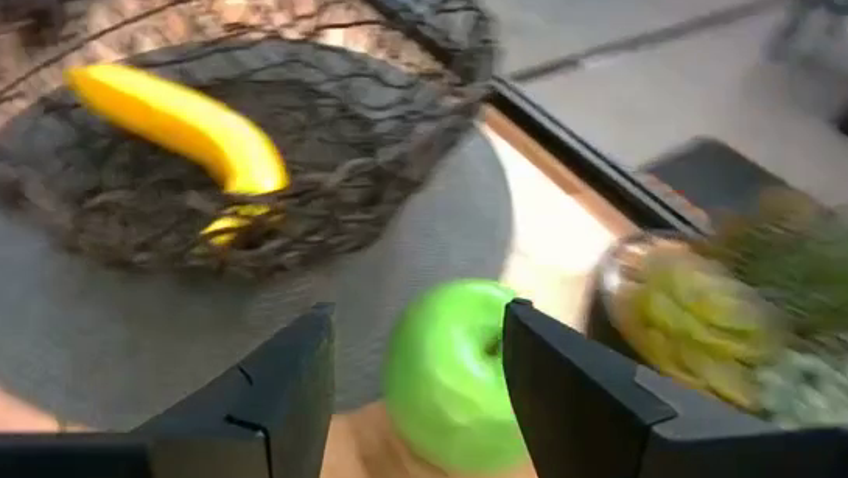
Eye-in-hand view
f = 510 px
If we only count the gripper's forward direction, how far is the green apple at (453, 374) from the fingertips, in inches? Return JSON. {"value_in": 2.7}
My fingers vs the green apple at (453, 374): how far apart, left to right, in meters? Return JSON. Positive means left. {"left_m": -0.016}
